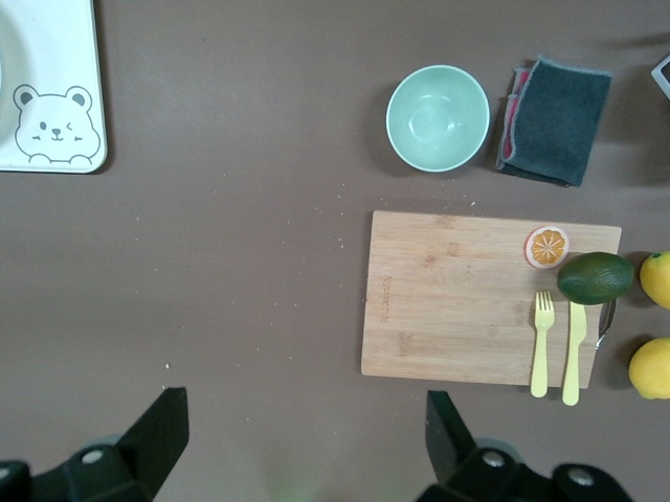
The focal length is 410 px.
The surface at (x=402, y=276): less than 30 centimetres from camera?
no
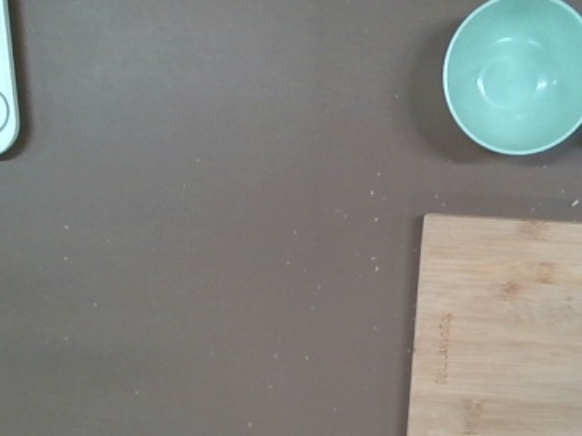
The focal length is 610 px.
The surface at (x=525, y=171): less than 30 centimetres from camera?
no
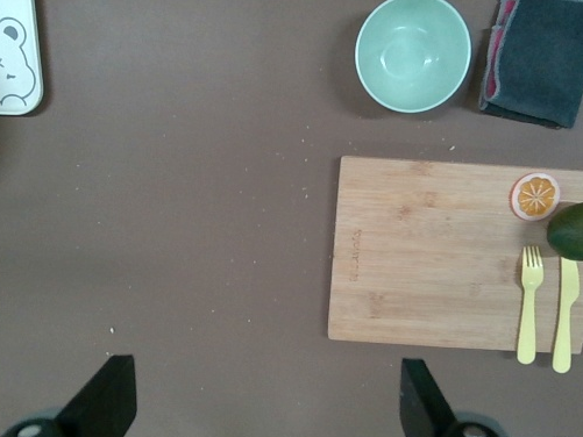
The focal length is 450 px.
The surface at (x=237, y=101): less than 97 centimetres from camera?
yes
